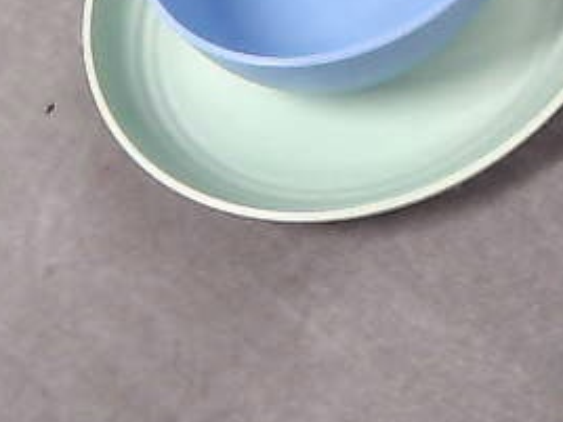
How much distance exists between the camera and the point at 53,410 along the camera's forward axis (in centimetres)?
33.9

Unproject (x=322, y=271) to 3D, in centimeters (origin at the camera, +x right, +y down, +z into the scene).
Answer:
(1.4, 2.2, 33.5)

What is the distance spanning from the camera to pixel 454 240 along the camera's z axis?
326 mm

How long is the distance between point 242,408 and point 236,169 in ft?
0.29

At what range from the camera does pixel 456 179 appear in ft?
1.01

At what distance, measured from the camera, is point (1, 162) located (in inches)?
15.45

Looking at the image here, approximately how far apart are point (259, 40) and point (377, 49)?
0.267 ft

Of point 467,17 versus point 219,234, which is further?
point 219,234

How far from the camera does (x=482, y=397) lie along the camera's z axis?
302 millimetres

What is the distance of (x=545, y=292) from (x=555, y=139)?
0.180ft

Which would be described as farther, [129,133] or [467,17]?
[129,133]

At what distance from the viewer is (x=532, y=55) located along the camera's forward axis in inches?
13.37

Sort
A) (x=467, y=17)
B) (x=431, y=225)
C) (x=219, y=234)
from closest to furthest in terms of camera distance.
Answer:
(x=467, y=17) → (x=431, y=225) → (x=219, y=234)

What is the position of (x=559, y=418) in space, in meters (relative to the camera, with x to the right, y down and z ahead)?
(0.084, 0.063, 0.294)

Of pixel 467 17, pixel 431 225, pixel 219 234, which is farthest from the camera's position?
pixel 219 234

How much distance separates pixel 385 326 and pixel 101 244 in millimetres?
116

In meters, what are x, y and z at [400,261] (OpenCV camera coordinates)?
(0.040, 0.017, 0.329)

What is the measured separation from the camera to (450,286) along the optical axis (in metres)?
0.32

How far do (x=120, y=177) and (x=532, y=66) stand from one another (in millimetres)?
158

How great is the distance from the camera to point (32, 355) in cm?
35.1

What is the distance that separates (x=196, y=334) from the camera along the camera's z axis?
33.8 centimetres

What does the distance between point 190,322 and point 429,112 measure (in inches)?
4.45

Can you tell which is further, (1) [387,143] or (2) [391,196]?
(1) [387,143]
